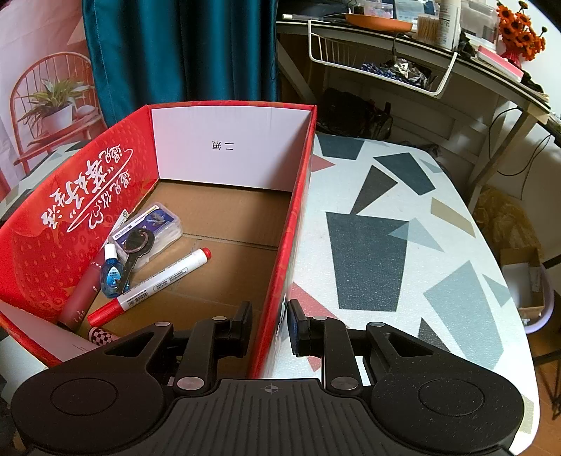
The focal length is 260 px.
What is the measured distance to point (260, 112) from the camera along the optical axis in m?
0.275

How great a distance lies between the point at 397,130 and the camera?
3.100ft

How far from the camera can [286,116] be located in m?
0.273

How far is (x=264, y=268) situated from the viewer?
0.265m

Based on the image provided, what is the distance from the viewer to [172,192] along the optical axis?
0.350m

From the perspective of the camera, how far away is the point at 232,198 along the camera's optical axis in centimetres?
33.8

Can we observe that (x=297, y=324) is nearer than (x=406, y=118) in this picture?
Yes

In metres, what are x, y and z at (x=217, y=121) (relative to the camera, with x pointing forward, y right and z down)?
(0.291, -0.061, -0.152)

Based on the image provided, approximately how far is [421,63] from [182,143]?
0.563m

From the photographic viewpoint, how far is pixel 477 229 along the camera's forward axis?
0.325 metres

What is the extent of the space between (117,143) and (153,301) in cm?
18.8

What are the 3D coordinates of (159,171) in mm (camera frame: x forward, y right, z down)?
(354, -158, -110)

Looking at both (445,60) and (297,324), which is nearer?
(297,324)

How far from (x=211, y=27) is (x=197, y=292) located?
51.3cm

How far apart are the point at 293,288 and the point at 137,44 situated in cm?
55.4

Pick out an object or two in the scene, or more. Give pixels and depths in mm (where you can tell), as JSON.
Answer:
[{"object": "red marker", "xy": [151, 286], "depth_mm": 236}, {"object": "red tube", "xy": [82, 291], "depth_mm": 216}, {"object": "white wire basket", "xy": [382, 67]}, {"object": "blue dropper bottle", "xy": [112, 274], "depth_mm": 226}, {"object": "black ring", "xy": [149, 232]}]

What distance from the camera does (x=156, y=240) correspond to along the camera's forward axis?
0.864 ft

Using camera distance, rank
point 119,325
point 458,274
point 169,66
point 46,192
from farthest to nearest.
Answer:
point 169,66
point 458,274
point 119,325
point 46,192
